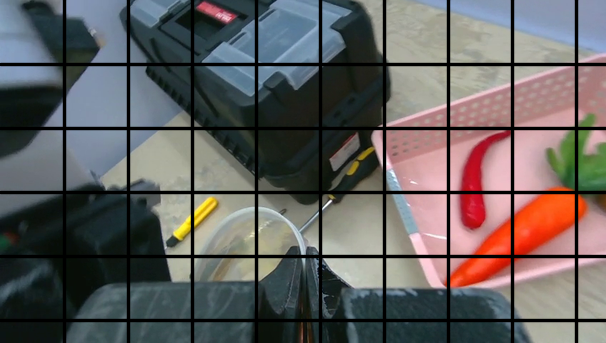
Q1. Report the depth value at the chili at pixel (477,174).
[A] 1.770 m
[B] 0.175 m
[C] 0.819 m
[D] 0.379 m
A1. D

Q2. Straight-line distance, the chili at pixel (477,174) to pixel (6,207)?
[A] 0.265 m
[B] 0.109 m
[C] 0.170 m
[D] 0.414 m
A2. D

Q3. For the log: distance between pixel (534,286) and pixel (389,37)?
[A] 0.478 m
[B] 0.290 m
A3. A

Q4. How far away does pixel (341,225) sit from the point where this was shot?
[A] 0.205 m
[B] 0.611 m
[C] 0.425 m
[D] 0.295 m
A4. C

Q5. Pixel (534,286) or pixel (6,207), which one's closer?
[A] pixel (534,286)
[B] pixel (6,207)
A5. B

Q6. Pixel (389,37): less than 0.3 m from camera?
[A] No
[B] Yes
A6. A

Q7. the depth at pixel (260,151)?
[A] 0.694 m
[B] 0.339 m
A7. B

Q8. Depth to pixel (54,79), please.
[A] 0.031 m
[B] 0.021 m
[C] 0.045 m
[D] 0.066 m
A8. D

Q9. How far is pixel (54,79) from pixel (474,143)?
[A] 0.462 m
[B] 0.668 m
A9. A

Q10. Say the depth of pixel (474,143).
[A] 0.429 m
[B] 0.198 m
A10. A

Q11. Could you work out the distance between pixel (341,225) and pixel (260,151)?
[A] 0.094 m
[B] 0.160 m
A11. B

